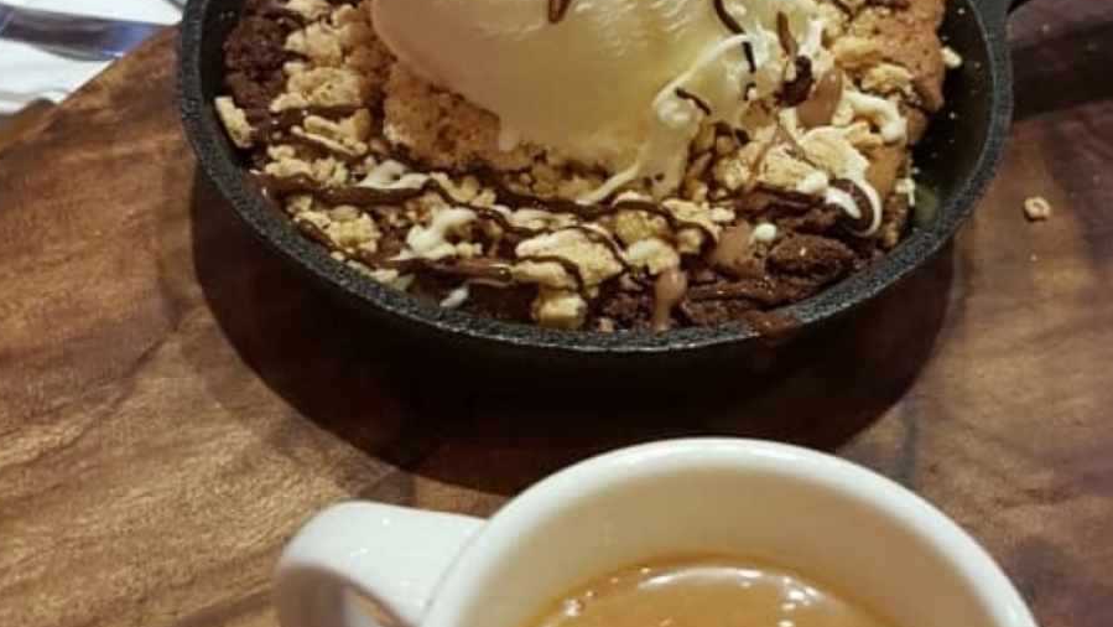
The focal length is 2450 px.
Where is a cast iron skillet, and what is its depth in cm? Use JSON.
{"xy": [955, 141], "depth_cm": 38.2}
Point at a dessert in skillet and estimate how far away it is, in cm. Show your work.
Pixel: (591, 27)
Edges: (242, 21), (939, 41)
Apparent span = √((939 − 242)² + (41 − 21)²) = 697 px
Actual span ≈ 10.2 cm
Distance from the camera = focal length × actual span ÷ apparent span = 2450 × 10.2 ÷ 697 = 35.9 cm
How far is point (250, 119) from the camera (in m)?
0.365
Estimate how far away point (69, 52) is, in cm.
41.8
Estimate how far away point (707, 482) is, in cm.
28.7
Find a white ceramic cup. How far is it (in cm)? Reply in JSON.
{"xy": [604, 535], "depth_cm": 28.6}
